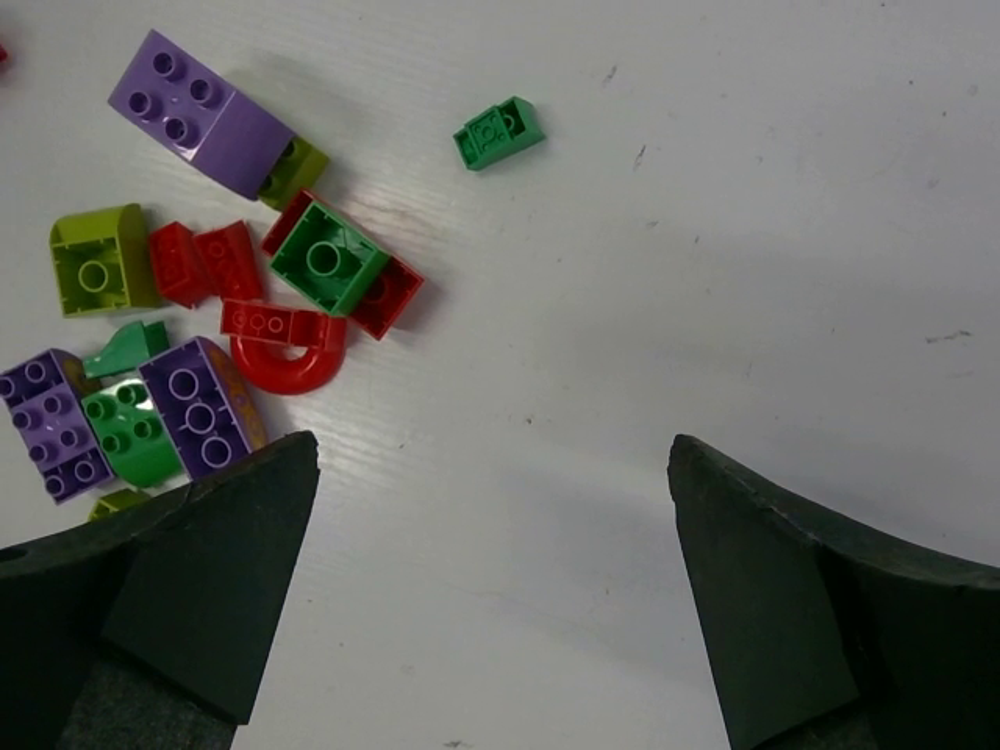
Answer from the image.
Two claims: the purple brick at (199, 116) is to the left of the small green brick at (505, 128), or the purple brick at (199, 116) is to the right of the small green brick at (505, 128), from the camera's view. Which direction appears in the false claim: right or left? Right
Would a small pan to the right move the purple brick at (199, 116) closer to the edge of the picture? Yes
